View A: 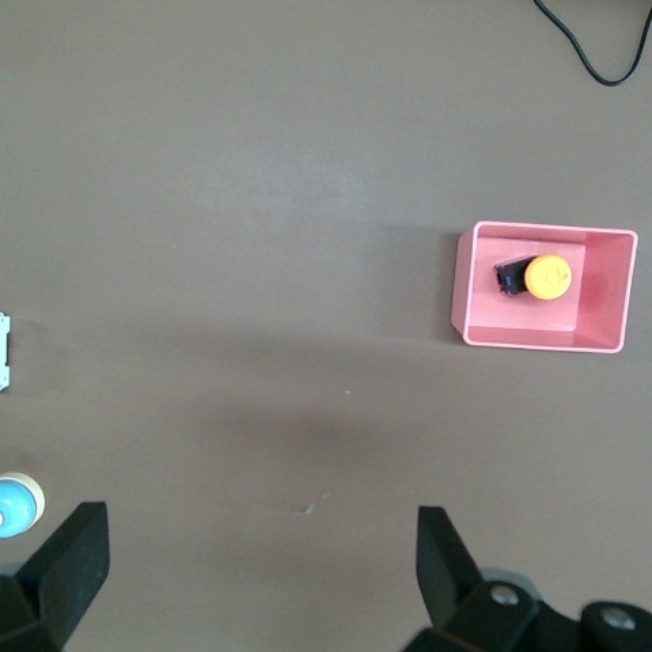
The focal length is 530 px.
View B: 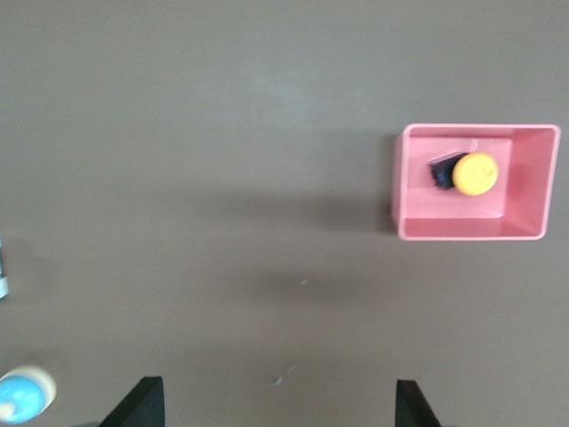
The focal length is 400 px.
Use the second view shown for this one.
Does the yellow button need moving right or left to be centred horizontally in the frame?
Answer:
left
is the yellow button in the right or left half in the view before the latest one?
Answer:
right
